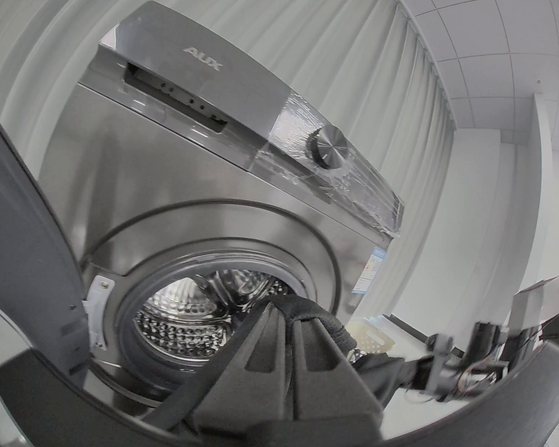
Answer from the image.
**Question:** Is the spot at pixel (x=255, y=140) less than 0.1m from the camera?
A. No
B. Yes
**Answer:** A. No

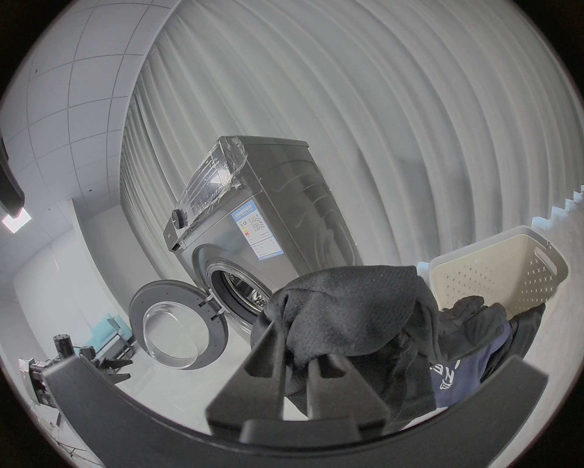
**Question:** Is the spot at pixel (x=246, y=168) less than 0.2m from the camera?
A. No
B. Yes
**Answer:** A. No

